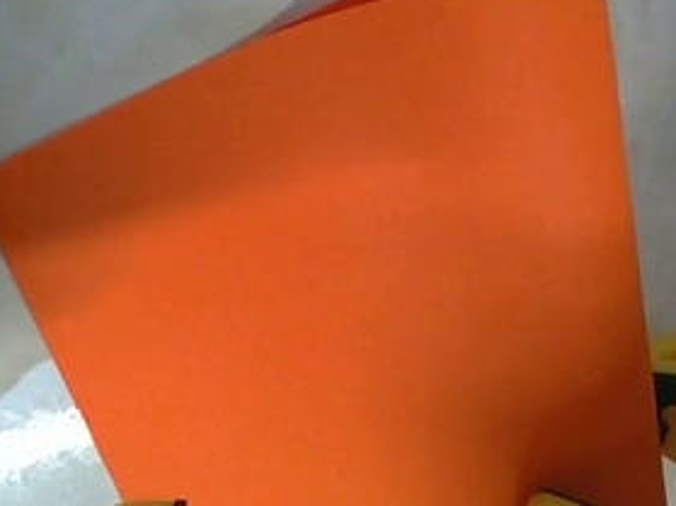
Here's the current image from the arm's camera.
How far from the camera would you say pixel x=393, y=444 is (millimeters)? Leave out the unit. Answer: 154
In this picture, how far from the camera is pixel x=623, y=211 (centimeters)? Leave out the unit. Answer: 16
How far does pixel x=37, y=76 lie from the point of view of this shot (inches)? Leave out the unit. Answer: 4
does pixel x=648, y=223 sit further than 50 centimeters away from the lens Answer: no
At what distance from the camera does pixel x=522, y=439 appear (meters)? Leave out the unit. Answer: 0.17
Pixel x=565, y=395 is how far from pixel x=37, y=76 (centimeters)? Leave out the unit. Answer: 10
